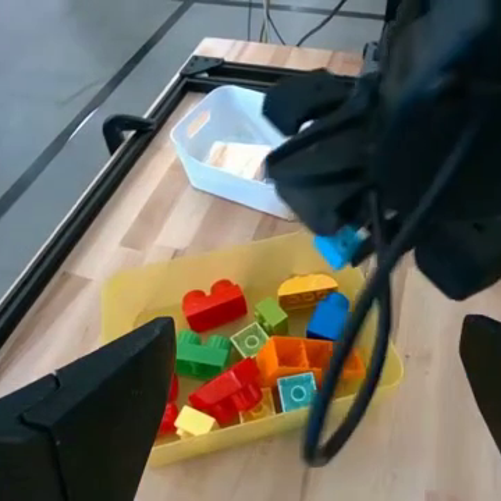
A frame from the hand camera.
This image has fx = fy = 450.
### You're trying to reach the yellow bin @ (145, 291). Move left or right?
Left

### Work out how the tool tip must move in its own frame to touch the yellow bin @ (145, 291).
Left 15.7 cm, down 14.7 cm, forward 34.4 cm

